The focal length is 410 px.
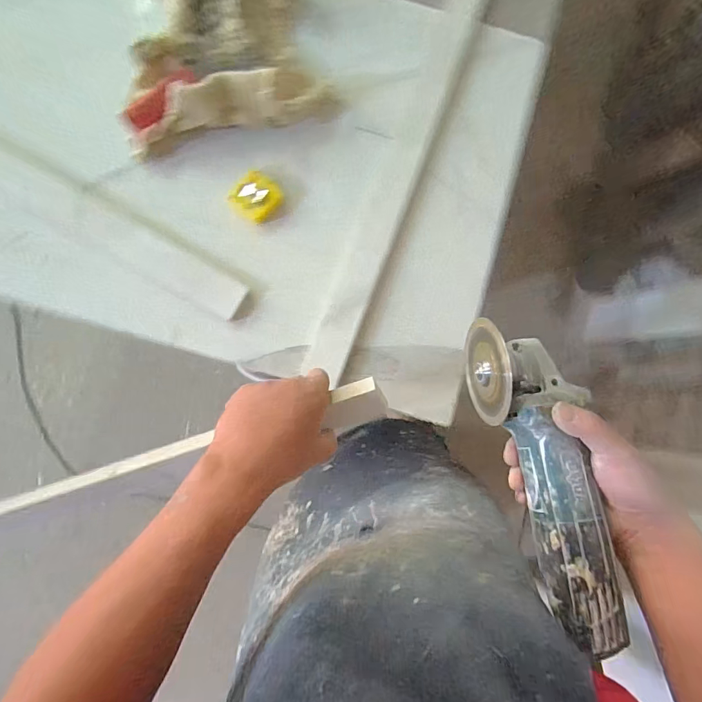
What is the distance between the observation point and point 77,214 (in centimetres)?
57.8

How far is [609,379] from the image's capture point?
1.340 m

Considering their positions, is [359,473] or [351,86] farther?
[359,473]

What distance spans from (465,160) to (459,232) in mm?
112

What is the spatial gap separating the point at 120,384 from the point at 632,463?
132.5cm

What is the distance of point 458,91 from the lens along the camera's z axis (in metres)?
0.593

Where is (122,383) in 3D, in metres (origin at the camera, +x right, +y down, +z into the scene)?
(-0.705, 0.100, 1.267)

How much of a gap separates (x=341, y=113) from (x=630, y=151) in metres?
1.274

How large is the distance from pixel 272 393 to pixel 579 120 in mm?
1762

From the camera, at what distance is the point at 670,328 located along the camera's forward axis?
1.189m

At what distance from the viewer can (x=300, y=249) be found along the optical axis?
0.558 metres

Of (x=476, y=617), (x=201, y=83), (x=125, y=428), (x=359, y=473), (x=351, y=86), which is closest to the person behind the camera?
(x=476, y=617)

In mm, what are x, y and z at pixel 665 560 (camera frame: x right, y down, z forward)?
(250, 167, 326)

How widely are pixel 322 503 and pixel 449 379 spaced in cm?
30.7

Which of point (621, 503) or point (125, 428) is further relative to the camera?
point (125, 428)

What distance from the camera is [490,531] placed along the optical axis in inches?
18.73

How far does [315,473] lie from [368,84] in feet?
2.223

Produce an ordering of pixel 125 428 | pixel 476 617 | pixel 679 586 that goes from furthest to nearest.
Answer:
pixel 125 428 > pixel 679 586 > pixel 476 617

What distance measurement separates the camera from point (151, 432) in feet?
4.225

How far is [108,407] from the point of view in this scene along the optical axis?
4.118 feet

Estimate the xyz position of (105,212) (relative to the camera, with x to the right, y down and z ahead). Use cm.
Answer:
(-32.0, -18.1, 53.5)

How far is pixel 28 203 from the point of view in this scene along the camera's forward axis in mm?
585

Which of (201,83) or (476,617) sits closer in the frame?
(476,617)
